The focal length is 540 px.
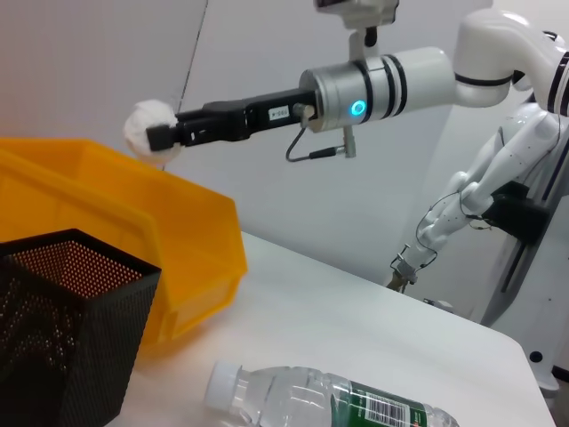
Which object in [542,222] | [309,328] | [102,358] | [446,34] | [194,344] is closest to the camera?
[102,358]

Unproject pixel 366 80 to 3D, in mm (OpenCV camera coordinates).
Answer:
(81, -124, 498)

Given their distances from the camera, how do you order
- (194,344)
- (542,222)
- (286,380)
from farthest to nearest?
(542,222) → (194,344) → (286,380)

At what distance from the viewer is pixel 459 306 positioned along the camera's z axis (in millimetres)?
2499

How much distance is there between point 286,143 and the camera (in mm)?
860

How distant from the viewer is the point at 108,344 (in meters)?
0.313

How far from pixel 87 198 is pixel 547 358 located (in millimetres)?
2051

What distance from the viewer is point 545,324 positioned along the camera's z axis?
201.2 cm

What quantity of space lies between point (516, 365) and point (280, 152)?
0.450m

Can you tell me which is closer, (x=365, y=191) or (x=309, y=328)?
(x=309, y=328)

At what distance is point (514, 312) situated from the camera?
2023mm

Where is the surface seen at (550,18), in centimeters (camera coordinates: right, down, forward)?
(111.5, -81.0, 223.8)

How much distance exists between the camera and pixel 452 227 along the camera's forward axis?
1.929 m

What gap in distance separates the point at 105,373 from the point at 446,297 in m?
2.368

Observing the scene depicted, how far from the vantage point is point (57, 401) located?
0.295 m

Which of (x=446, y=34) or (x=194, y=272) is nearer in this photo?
(x=194, y=272)

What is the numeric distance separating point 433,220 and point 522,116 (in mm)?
467

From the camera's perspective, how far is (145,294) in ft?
1.086

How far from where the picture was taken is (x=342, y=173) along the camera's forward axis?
0.854m

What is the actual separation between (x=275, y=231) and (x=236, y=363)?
1.393ft

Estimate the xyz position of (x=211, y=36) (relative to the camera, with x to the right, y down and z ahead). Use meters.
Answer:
(-0.105, -0.280, 0.847)

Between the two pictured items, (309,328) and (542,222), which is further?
(542,222)

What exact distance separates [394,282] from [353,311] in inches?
56.96
